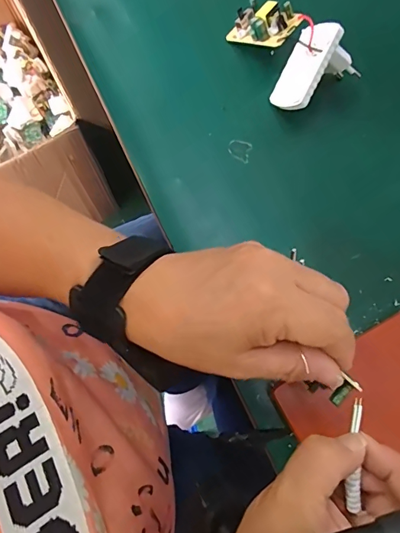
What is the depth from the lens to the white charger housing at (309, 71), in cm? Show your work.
Edge pixels: (269, 100), (350, 55)
Actual size parallel to the image plane ~ 6.9 cm
Size in pixels = sqrt((350 - 269)**2 + (100 - 55)**2) = 93 px
Focal length ~ 410 px
Depth = focal length * actual size / size in pixels = 410 * 6.9 / 93 = 30.4 cm
